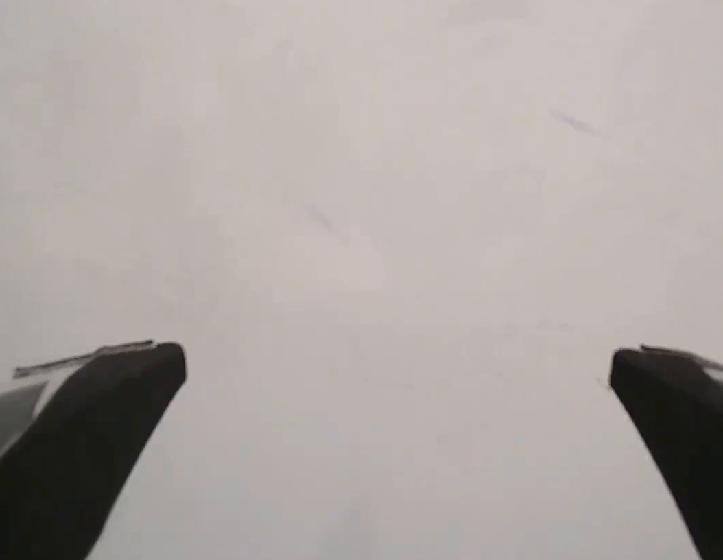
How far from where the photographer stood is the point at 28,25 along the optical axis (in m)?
0.20

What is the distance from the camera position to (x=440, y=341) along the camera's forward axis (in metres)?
0.22

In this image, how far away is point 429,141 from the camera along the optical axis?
0.20 m

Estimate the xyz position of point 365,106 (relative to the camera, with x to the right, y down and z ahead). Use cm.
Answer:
(0.1, -5.3, 20.2)

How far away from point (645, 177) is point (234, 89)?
13.2cm

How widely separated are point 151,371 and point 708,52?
7.19 inches

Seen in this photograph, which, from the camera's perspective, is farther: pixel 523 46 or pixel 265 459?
pixel 265 459

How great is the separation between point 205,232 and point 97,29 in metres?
0.07

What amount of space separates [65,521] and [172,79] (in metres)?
0.15

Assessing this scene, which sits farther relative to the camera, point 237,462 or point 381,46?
point 237,462

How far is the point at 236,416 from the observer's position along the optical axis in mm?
231

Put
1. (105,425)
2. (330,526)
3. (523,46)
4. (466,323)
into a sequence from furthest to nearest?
(330,526) > (466,323) > (523,46) > (105,425)

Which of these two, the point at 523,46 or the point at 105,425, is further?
the point at 523,46

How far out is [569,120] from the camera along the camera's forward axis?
0.20 metres

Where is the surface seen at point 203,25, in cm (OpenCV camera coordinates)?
(-5.0, -7.8, 20.0)

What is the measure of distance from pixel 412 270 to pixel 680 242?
0.282ft

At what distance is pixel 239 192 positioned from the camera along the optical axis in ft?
0.70

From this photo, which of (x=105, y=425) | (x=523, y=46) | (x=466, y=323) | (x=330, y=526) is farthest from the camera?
(x=330, y=526)

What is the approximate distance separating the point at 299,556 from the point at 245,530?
2.1 cm

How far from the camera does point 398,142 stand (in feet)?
0.67

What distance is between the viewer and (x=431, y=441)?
8.95 inches

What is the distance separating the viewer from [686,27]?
188 mm

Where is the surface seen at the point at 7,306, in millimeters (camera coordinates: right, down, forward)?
(-121, 11, 228)
